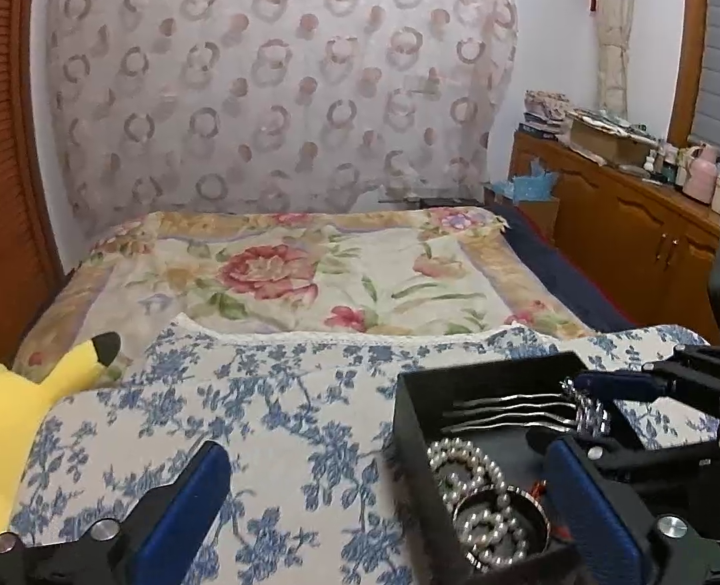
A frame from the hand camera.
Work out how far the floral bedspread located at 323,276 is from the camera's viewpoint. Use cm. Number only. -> 102
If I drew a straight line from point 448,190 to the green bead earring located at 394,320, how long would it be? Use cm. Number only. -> Not found
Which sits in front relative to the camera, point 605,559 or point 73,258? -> point 605,559
